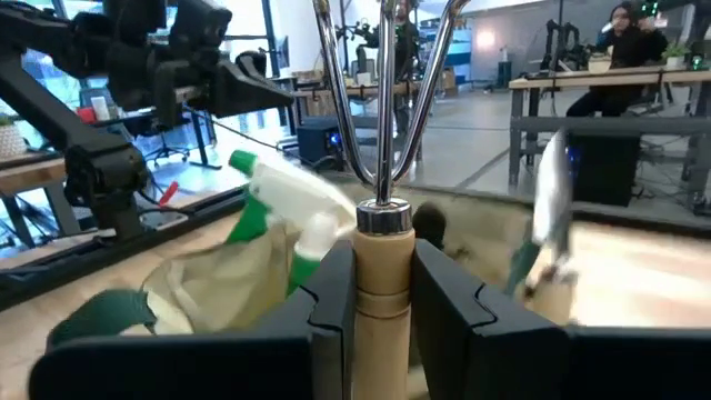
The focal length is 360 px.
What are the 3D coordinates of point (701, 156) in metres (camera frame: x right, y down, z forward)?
(2.419, -0.296, 2.483)

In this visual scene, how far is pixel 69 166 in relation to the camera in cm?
46.5

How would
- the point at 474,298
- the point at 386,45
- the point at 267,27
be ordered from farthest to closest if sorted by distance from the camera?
the point at 267,27 > the point at 386,45 > the point at 474,298

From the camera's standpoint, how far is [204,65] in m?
0.37

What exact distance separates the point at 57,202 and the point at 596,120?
10.244ft

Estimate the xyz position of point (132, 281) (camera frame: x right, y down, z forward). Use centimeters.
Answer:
(-27.4, 10.3, 44.4)

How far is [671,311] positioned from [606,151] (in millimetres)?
2690

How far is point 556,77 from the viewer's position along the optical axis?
2.73 meters

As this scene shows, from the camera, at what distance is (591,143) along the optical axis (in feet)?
8.35

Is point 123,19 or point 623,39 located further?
point 623,39

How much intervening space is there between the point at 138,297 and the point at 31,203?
8.161 feet

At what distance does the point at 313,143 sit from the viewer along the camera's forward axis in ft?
12.28

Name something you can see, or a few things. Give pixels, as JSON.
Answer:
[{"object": "metal tines", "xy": [383, 78]}]

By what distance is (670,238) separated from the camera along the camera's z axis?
0.42 meters

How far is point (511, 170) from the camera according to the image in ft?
10.45

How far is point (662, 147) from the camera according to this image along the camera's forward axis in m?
2.70

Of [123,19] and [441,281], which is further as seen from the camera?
[123,19]

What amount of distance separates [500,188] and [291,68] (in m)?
3.16
